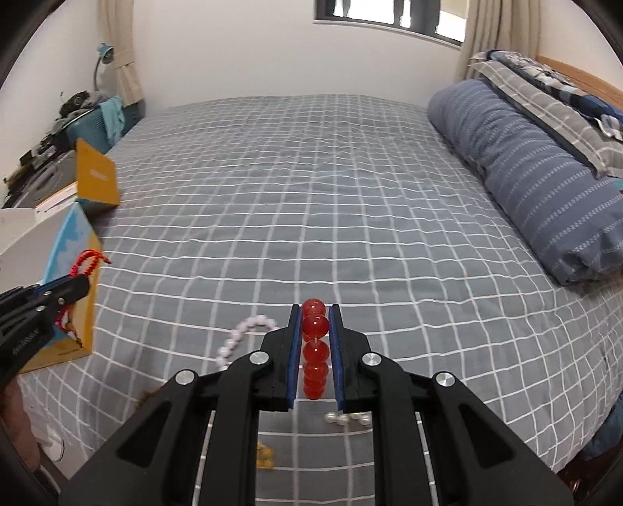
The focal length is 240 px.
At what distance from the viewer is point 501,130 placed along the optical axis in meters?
0.415

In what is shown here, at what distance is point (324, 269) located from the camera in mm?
317

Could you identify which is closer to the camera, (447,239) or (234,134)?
(447,239)

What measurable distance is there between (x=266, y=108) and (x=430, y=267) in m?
0.901

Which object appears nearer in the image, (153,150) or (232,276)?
(232,276)

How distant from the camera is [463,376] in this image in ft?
0.694

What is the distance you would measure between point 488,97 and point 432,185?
1.336 ft

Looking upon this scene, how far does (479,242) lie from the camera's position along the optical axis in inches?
14.28

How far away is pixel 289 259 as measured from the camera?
0.327 metres

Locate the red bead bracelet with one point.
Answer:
(314,350)

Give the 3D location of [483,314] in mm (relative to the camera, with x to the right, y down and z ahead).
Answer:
(224, 83, 262)

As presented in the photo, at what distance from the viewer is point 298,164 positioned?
0.555 meters

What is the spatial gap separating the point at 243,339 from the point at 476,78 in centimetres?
123.7

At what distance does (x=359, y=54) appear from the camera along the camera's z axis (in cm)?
77.7

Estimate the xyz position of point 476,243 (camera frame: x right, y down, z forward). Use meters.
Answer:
(0.282, -0.018, 0.360)

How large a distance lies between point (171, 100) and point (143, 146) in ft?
1.406

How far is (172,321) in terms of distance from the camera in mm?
248

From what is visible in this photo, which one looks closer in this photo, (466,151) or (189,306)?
(189,306)
